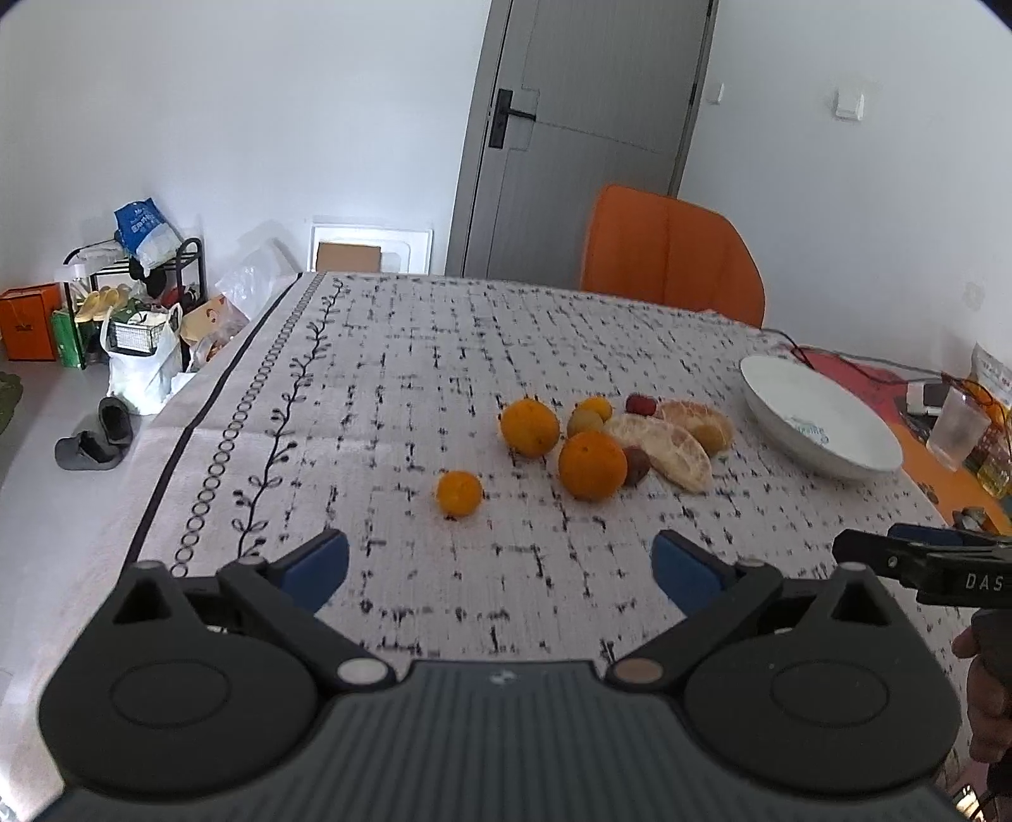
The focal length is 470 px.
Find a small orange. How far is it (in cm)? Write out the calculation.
Position in the image: (592, 460)
Endpoints: (592, 430), (592, 501)
Apparent size = 501 - 430 = 71 px
Real size ≈ 4.3 cm
Depth = focal length × real size / apparent size = 470 × 4.3 / 71 = 28.5 cm
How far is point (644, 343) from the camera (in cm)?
52.3
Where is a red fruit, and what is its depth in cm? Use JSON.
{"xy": [637, 403], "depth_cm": 37.1}
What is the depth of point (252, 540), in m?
0.21
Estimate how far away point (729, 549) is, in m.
0.27
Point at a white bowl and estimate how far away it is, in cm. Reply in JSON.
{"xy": [813, 418], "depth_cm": 44.5}
